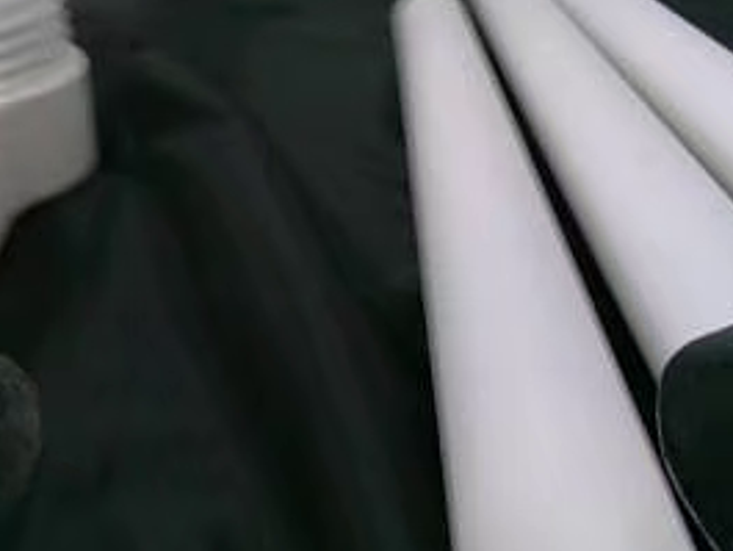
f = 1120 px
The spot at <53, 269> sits 30.0 centimeters from the camera.
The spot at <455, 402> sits 18.4 centimeters from the camera.
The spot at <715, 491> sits 9.8 centimeters from the camera.
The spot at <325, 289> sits 26.2 centimeters from the camera.
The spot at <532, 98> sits 29.9 centimeters from the camera.
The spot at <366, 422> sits 21.8 centimeters from the camera.
